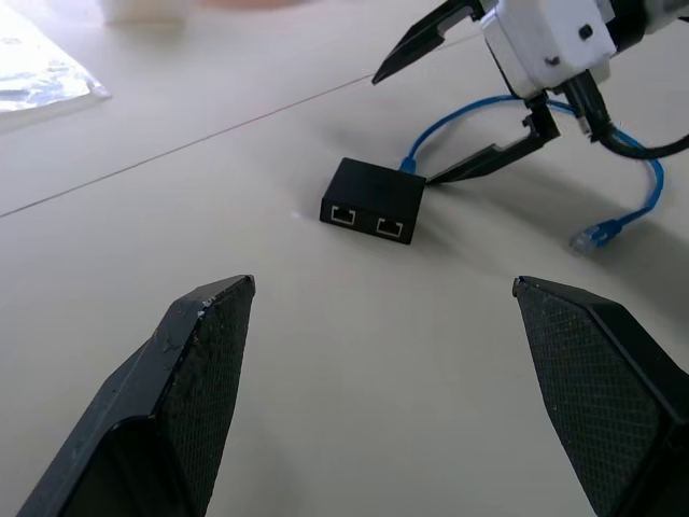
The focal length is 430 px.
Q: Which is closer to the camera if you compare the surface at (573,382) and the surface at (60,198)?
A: The surface at (573,382)
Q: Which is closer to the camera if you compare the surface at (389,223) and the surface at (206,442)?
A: The surface at (206,442)
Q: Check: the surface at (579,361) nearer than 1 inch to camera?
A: No
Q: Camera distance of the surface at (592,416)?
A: 2.7 inches
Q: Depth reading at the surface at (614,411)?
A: 2.5 inches
